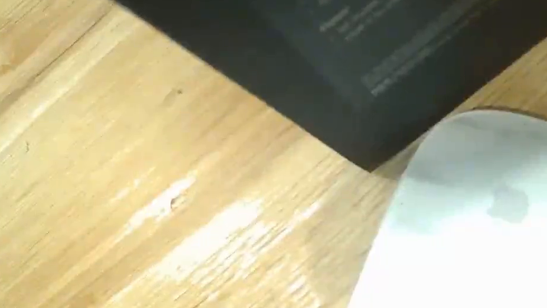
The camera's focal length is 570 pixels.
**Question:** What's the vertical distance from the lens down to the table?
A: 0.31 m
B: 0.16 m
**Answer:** B

